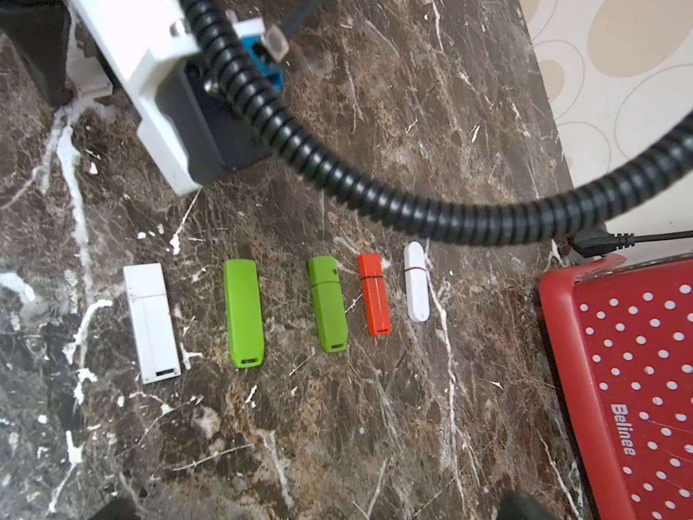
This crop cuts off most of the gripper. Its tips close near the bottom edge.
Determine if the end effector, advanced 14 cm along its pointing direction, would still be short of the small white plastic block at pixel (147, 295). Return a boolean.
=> false
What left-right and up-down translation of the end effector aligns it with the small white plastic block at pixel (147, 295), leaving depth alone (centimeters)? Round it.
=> left: 9 cm and up: 0 cm
